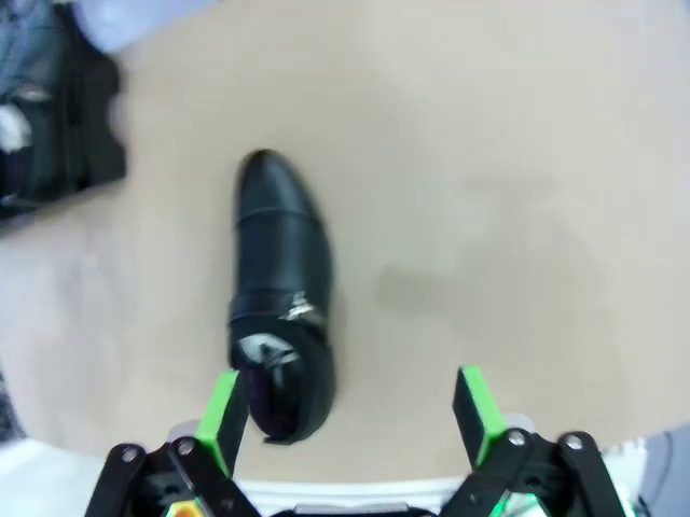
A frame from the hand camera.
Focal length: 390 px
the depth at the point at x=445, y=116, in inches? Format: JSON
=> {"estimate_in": 13.6}
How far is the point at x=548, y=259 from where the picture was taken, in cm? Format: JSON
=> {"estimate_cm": 33.7}
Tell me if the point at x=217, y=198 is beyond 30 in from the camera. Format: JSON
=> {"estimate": false}
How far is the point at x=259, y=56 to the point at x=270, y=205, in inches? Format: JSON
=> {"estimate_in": 7.1}
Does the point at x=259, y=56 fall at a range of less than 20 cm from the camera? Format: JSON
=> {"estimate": false}
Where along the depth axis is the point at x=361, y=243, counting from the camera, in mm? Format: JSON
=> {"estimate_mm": 374}
